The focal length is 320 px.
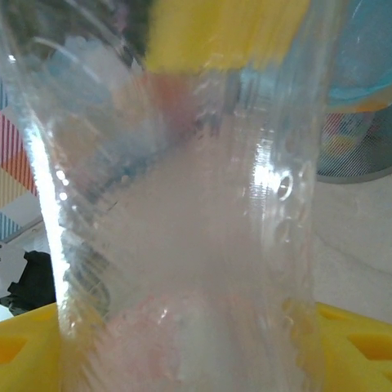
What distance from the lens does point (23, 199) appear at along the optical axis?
0.724 metres

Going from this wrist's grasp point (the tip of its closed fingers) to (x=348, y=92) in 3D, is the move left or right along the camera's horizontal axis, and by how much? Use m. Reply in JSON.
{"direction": "right", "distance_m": 0.163}

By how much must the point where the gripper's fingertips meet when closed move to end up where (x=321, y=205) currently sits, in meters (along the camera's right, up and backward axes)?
(0.188, 0.021, -0.390)

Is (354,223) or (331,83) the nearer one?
(331,83)

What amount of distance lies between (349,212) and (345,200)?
0.070ft

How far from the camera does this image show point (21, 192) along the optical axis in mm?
712

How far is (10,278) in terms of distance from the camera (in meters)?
0.409

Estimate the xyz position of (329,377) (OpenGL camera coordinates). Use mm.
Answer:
(28, -38, -68)

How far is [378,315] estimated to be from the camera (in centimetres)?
36.5

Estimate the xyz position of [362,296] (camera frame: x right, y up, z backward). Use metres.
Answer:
(0.196, -0.118, -0.384)

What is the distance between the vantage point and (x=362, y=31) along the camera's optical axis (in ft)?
0.973

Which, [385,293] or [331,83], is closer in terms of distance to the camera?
[331,83]

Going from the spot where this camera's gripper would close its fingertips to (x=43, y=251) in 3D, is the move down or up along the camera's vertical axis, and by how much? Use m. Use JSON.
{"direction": "down", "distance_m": 0.084}

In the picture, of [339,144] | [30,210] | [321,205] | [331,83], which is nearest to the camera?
[331,83]

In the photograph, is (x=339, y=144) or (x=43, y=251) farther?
(x=43, y=251)

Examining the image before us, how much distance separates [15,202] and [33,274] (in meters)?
0.357

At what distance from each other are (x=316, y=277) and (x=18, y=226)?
2.238ft

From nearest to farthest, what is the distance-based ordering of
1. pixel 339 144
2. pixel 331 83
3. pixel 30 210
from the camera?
pixel 331 83 → pixel 339 144 → pixel 30 210

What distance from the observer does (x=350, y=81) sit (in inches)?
13.20

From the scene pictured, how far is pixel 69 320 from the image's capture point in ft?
0.248

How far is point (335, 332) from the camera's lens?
0.233 ft

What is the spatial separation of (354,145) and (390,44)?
0.143 metres

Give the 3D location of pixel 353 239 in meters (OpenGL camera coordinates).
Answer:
(0.208, -0.058, -0.431)

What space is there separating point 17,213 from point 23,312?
14.92 inches

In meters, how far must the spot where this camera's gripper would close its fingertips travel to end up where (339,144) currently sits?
0.401

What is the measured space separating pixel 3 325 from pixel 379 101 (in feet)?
1.274

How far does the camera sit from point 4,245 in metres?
0.415
